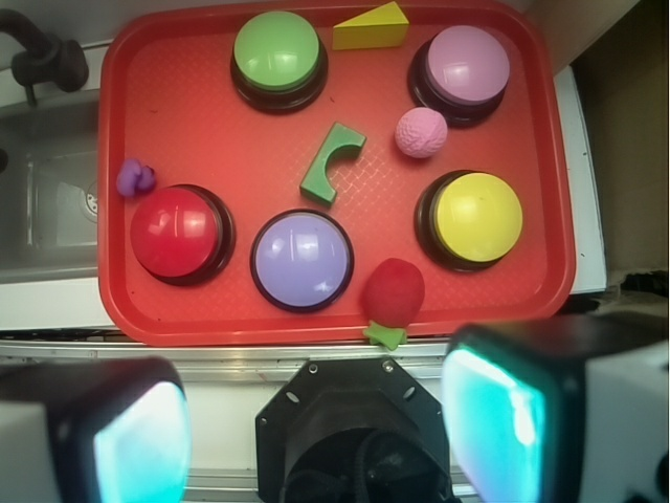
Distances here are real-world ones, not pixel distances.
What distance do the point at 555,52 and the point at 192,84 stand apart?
1.111ft

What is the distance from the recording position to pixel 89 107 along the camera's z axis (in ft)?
1.017

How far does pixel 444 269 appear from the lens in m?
0.300

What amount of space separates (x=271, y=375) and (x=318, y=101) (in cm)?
24.5

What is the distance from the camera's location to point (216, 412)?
289 mm

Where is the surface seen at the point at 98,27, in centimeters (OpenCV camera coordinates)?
(-20.9, -21.8, 30.3)

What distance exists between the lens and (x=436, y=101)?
0.965 feet

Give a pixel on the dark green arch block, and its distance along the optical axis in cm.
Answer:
(321,163), 27.5 cm

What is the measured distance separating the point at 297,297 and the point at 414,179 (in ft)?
0.480

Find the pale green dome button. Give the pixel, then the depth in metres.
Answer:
(276, 55), 0.278 metres

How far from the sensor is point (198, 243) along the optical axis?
0.274m

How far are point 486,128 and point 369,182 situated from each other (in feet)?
0.401

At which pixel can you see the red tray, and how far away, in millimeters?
[187, 116], 308 millimeters

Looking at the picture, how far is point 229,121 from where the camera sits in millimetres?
308

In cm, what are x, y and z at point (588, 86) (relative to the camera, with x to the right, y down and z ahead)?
(27.0, -17.0, 31.7)

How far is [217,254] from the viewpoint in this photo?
28.3 centimetres

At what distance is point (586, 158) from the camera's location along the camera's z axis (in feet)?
1.034
